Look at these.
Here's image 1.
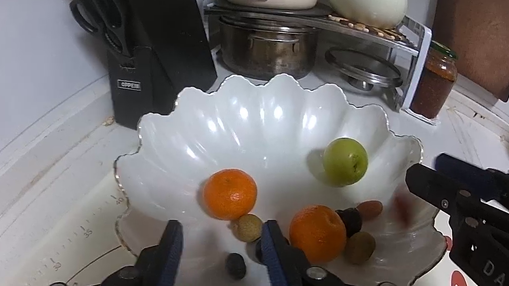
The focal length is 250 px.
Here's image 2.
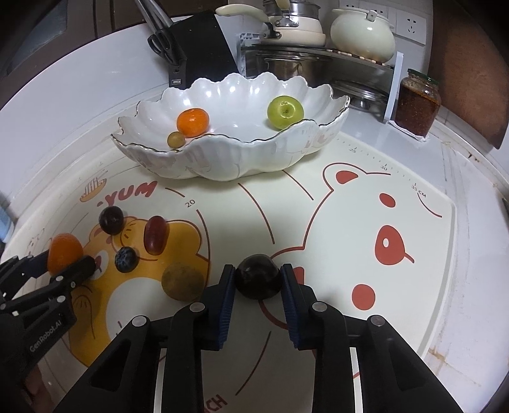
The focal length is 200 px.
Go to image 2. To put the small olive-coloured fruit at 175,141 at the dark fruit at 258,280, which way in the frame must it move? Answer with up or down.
Down
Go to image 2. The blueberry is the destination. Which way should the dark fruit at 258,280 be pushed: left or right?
Left
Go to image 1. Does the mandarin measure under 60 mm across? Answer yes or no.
Yes
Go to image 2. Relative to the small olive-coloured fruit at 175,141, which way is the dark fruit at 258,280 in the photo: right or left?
Right
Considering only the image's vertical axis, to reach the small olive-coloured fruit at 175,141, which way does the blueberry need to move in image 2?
Up
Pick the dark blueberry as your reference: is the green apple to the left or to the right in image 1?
Right
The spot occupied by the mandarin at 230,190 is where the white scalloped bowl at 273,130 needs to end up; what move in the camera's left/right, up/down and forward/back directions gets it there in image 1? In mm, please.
Left: 55 mm, down: 62 mm, back: 90 mm
